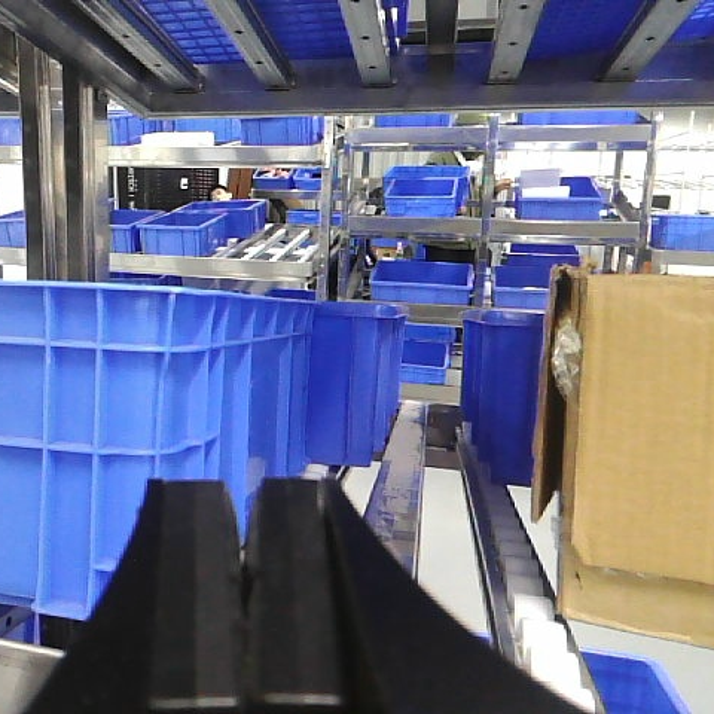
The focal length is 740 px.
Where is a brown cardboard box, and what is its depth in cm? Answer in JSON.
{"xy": [635, 433], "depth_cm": 39.2}
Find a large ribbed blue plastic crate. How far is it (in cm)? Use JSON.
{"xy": [48, 433], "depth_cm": 34.7}
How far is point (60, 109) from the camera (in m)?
1.02
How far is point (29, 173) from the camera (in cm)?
102.6
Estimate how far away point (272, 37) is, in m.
0.99
